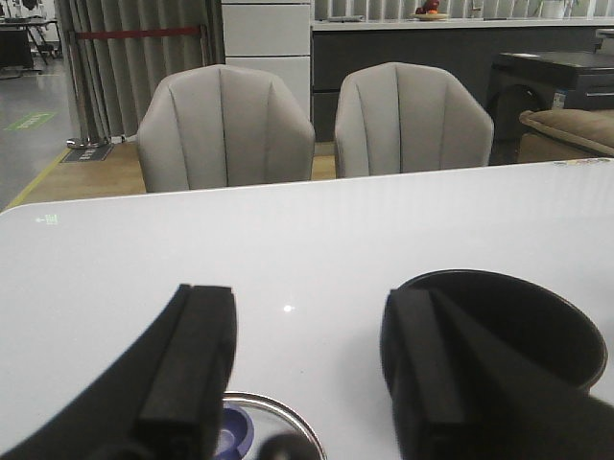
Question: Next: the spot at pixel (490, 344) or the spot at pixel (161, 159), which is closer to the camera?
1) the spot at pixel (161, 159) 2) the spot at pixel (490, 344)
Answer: 2)

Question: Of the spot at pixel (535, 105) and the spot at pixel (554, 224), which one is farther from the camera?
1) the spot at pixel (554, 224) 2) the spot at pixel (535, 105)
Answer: 2)

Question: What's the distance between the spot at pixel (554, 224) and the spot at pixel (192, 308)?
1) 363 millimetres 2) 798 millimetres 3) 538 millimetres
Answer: 2)

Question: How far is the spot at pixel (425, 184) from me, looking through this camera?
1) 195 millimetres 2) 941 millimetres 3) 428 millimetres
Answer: 2)

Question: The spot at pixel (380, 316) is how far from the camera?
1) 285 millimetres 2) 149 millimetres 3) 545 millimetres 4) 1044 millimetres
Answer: 3)

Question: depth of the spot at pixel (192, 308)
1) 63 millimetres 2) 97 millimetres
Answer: 2)

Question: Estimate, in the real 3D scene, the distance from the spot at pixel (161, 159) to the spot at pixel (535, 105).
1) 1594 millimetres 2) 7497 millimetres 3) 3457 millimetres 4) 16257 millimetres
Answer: 1)

